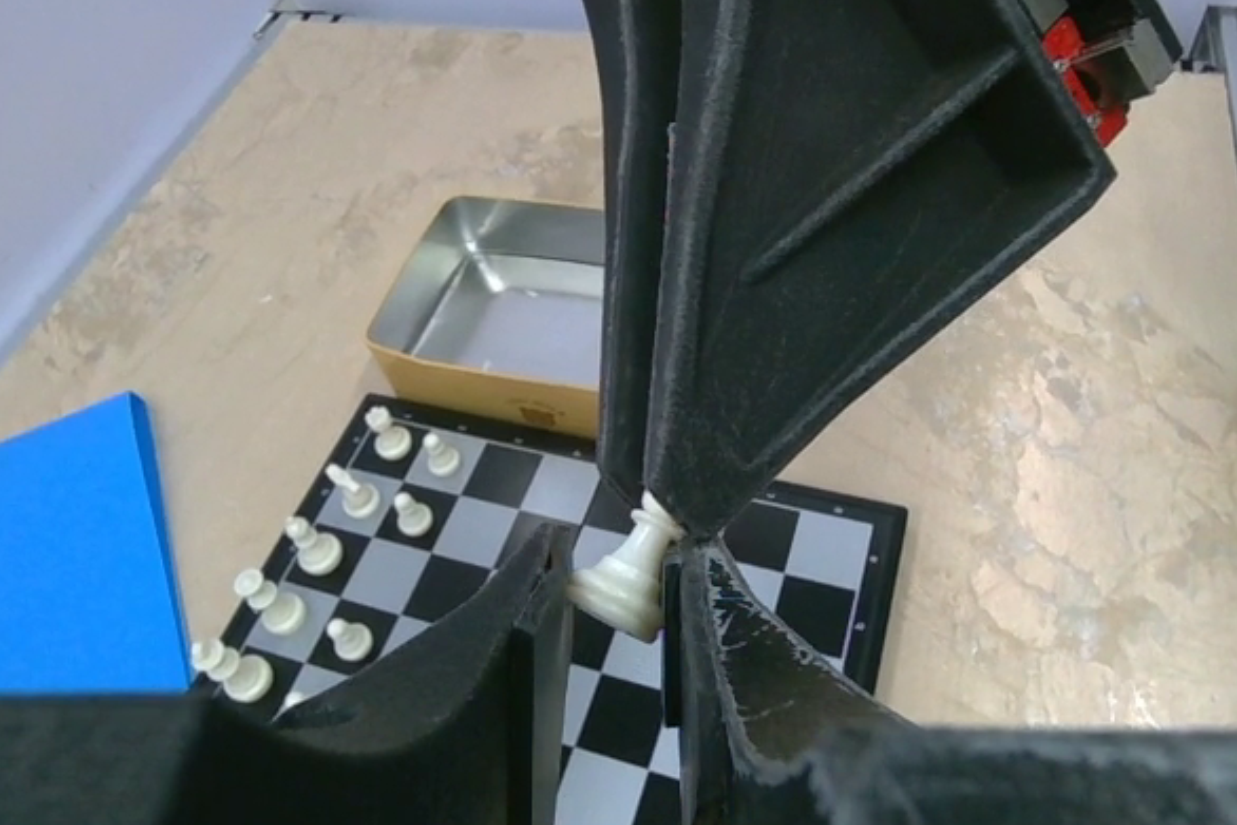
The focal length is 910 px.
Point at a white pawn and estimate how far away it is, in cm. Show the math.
Pixel: (613, 589)
Opposite edges: (602, 619), (680, 530)
Apparent size = √((680 - 602)² + (619 - 530)²) = 118 px
Actual size ≈ 1.7 cm
Depth = focal length · actual size / apparent size = 910 · 1.7 / 118 = 13.1 cm
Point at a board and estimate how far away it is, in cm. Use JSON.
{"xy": [813, 541], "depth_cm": 40.4}
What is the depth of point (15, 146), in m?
0.570
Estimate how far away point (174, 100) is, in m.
0.685
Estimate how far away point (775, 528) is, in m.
0.410
